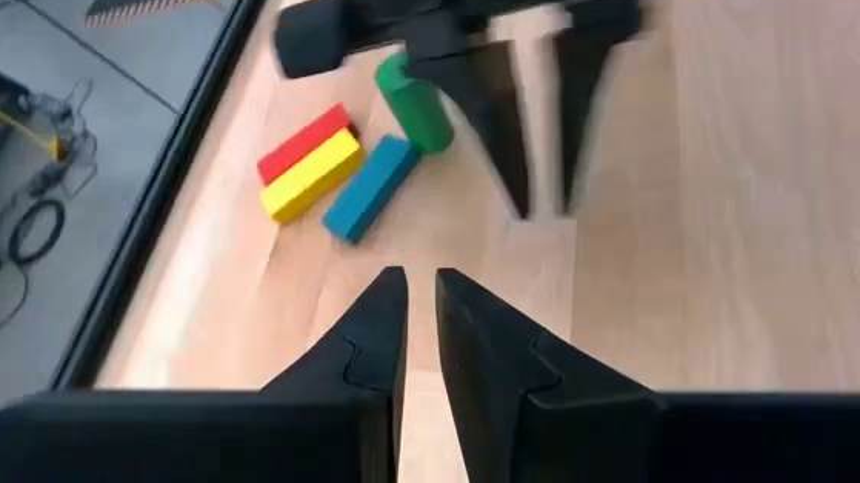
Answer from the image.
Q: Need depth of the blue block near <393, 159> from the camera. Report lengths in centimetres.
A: About 31.1cm.
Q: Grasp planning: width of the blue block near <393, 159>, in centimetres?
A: About 2.7cm.
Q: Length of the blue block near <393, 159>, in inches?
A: About 2.9in.
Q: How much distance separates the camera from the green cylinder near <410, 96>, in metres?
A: About 0.277m.
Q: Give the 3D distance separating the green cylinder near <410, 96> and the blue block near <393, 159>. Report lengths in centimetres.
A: About 4.7cm.
